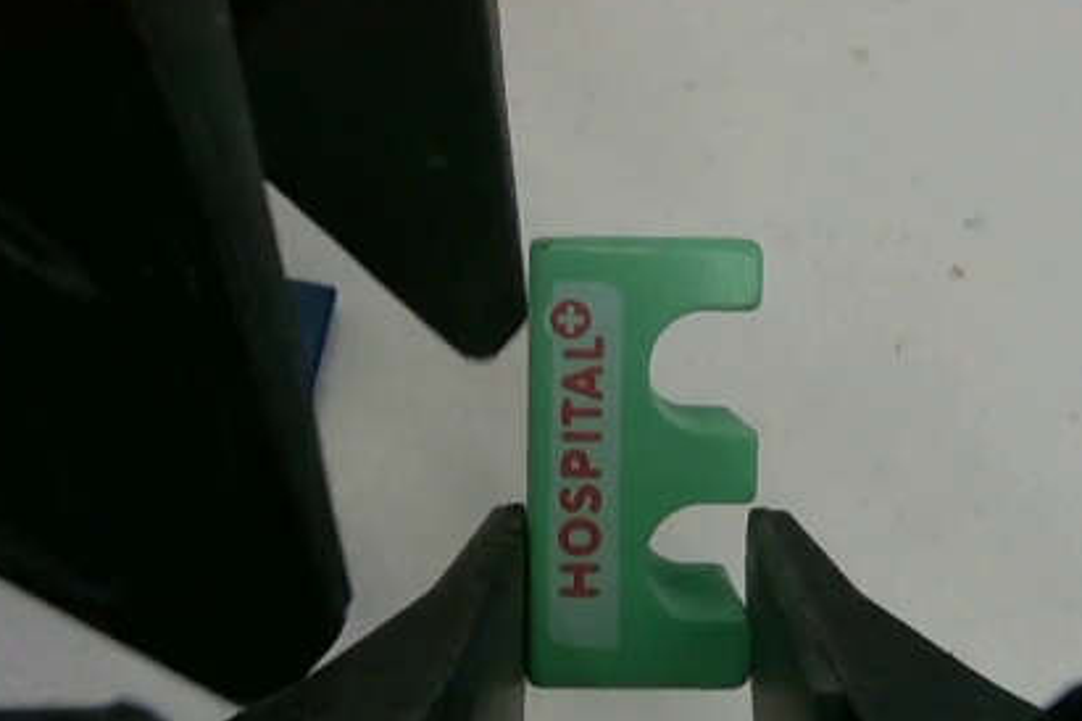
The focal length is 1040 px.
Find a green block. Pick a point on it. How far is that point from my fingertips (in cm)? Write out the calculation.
Where the fingertips would meet: at (648, 507), depth ≈ 14.9 cm
Green block: at (617, 456), depth ≈ 13.3 cm
Forward = object depth - fingertip depth = 13.3 - 14.9 = -1.6 cm
Right of the fingertips ≈ -0.4 cm
Down from the fingertips ≈ -0.8 cm
Straight-line distance = √(forward² + right² + down²) = √((-1.6)² + (-0.4)² + (-0.8)²) = 1.8 cm
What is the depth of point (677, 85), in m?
0.416
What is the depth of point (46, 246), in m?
0.072
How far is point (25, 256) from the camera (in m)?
0.071
